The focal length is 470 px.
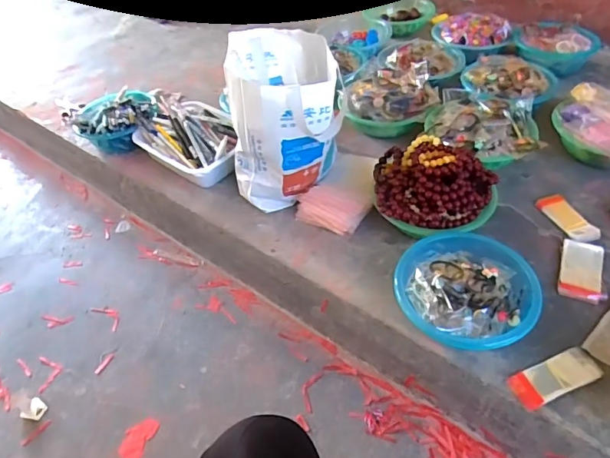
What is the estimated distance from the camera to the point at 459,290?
0.769m

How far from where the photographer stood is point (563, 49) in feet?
4.345

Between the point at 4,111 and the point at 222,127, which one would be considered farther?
the point at 4,111

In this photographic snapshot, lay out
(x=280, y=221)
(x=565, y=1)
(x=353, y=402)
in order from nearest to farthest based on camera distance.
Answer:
1. (x=353, y=402)
2. (x=280, y=221)
3. (x=565, y=1)

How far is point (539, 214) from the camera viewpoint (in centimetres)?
97.5

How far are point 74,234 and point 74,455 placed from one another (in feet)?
2.092

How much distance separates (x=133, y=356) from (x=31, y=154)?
3.205 ft

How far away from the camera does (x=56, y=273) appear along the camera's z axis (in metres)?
1.221

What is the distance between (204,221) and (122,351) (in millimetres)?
338

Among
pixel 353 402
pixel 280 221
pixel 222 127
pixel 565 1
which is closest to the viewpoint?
pixel 353 402

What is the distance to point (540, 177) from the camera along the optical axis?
1.056 m

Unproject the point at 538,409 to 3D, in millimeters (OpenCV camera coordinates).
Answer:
(349, 269, 703)

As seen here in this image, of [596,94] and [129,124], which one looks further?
[129,124]

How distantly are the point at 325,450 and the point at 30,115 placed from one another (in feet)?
4.252

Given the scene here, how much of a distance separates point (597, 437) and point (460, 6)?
153.9 centimetres

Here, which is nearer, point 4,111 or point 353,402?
point 353,402

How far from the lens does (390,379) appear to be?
0.928m

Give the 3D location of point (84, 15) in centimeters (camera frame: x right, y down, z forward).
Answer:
(-99.5, -96.2, 212.1)

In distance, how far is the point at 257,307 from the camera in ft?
3.596

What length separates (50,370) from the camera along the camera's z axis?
40.08 inches

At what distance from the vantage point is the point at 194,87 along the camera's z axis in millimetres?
1462

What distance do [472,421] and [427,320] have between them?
23.4 cm

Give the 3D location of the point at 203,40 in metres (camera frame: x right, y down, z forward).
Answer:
(-0.364, -0.677, 1.689)
